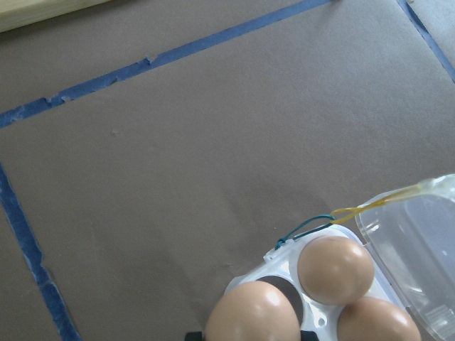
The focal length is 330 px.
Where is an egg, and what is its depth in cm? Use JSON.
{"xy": [254, 312], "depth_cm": 14.8}
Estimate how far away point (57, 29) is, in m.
0.257
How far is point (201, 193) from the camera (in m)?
0.247
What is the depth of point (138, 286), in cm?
22.1
